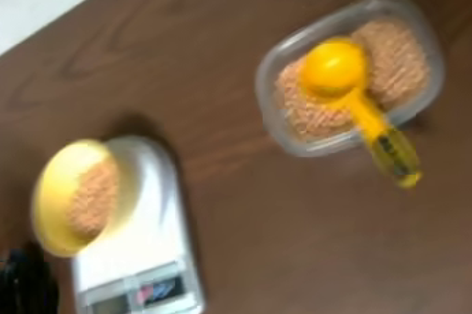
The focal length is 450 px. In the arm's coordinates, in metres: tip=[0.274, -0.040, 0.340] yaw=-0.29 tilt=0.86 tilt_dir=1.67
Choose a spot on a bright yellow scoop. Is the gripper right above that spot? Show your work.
Bright yellow scoop: at (334, 75)
Spot straight below the gripper: (417, 274)
Error right in the image ≈ -0.051 m
Error up in the image ≈ 0.180 m
Image right, in the arm's axes = (cos(yaw), sin(yaw)) = (cos(-0.29), sin(-0.29)) = (0.958, -0.286)
Image up, in the arm's axes = (-sin(yaw), cos(yaw)) = (0.286, 0.958)
Move = error right × image right + error up × image up = -0.051 × (0.958, -0.286) + 0.180 × (0.286, 0.958) = (0.003, 0.187) m
Target = tip + move = (0.274, -0.040) + (0.003, 0.187) = (0.277, 0.147) m
Length of the move = √(0.003² + 0.187²) = 0.187 m
Lined up (within 0.02 m)? 0.187 ≥ 0.02, so no
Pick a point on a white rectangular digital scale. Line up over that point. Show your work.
White rectangular digital scale: at (140, 298)
Spot straight below the gripper: (417, 274)
Error right in the image ≈ -0.290 m
Error up in the image ≈ -0.025 m
Image right, in the arm's axes = (cos(yaw), sin(yaw)) = (cos(-0.29), sin(-0.29)) = (0.958, -0.286)
Image up, in the arm's axes = (-sin(yaw), cos(yaw)) = (0.286, 0.958)
Move = error right × image right + error up × image up = -0.290 × (0.958, -0.286) + (-0.025) × (0.286, 0.958) = (-0.285, 0.059) m
Target = tip + move = (0.274, -0.040) + (-0.285, 0.059) = (-0.011, 0.019) m
Length of the move = √((-0.285)² + 0.059²) = 0.291 m
Lined up before moving (within 0.02 m)? 0.291 ≥ 0.02, so no
